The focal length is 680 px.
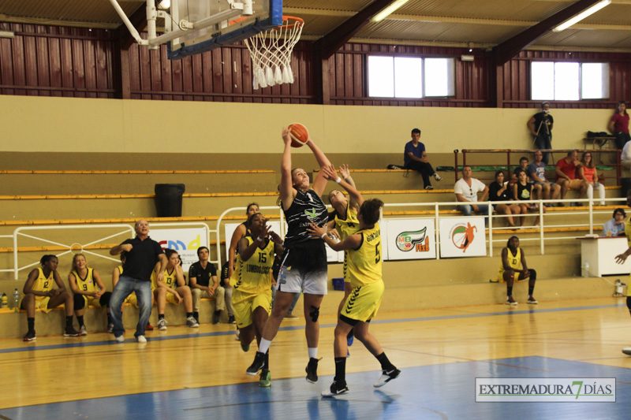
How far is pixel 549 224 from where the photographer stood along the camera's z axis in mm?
15906

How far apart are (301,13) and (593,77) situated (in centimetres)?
1022

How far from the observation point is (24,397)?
6102 mm

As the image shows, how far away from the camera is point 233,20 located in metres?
7.63

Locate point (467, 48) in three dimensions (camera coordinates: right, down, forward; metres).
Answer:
(4.55, -4.84, 20.30)

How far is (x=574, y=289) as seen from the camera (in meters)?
13.8

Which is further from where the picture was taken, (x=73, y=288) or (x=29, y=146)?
(x=29, y=146)

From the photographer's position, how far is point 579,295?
1378 centimetres

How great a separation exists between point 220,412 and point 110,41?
14.0 metres

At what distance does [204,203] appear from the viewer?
48.6 feet

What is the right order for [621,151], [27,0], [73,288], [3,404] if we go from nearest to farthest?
[3,404] < [73,288] < [27,0] < [621,151]

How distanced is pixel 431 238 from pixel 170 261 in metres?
5.27

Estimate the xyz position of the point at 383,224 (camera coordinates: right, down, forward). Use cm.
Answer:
(132, 29, 1309)

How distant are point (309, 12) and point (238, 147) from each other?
387cm

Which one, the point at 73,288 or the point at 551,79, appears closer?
the point at 73,288

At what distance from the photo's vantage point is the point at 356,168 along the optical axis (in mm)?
18594

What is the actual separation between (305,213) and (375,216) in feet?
2.06

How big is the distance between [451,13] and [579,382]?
13.5 m

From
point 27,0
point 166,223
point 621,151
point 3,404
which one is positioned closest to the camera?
point 3,404

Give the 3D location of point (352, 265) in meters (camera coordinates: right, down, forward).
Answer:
(0.34, 0.51, 6.14)

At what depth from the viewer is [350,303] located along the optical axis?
19.5 ft

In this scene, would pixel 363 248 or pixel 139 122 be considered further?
pixel 139 122

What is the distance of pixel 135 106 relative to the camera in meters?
16.7
